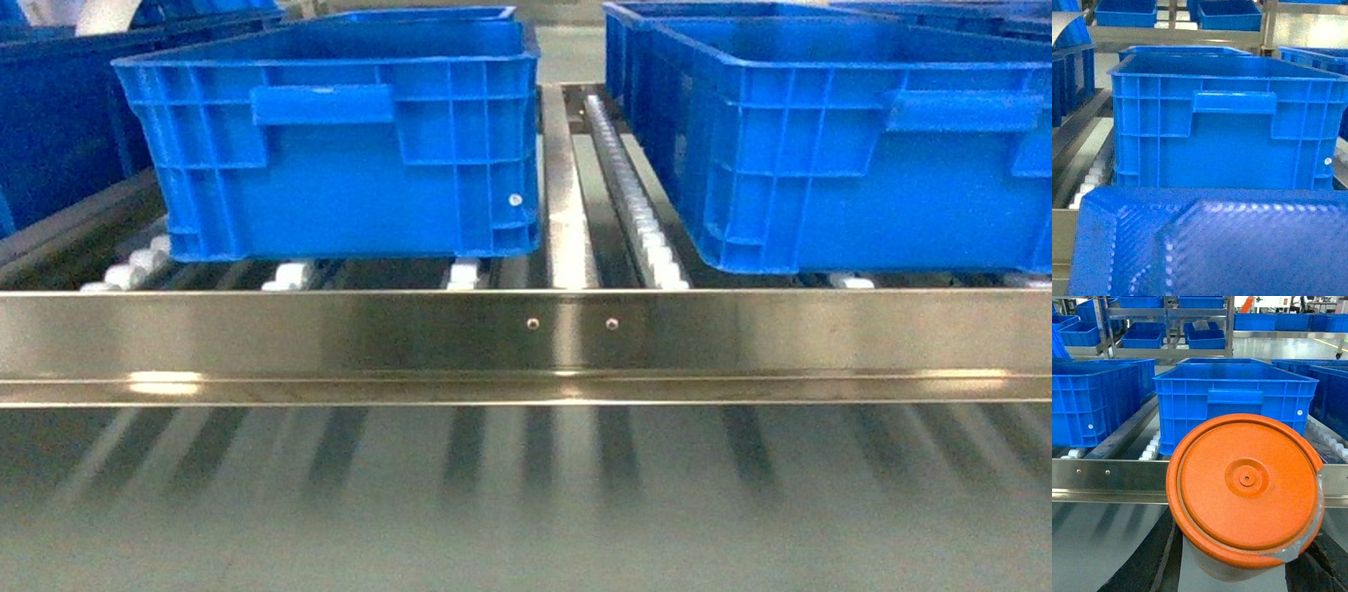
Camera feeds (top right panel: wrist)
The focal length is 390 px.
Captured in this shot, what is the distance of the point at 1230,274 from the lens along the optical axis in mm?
71

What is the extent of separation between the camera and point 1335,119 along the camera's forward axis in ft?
1.720

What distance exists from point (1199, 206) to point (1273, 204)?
0.015 meters

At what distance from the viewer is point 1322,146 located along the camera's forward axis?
1.751 feet

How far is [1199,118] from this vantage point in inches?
19.88

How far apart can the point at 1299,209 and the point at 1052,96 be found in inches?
31.52

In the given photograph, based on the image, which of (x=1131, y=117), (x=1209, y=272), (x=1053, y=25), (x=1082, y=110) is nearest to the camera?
(x=1209, y=272)

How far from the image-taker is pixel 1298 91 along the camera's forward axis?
50.3 centimetres

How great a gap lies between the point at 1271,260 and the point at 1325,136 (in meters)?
0.480

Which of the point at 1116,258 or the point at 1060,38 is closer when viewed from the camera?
the point at 1116,258

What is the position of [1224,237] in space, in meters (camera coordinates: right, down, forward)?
(0.005, 0.017, 0.075)

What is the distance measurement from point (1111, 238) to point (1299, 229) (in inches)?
1.51

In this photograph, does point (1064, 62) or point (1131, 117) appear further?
point (1064, 62)

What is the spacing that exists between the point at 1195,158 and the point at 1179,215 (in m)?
0.448

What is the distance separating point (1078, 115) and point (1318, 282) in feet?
2.997

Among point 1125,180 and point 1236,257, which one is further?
point 1125,180

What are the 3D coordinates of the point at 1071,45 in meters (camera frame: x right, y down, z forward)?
(-0.320, -0.255, 0.985)

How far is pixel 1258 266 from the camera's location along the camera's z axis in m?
0.072

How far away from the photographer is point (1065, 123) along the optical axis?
2.762ft

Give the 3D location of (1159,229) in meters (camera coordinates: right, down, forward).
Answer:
(-0.008, 0.016, 0.076)

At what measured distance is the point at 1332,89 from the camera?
507 millimetres

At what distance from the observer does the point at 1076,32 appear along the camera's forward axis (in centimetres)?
110.1

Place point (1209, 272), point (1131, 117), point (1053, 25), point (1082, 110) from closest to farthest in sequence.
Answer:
point (1209, 272) → point (1131, 117) → point (1053, 25) → point (1082, 110)
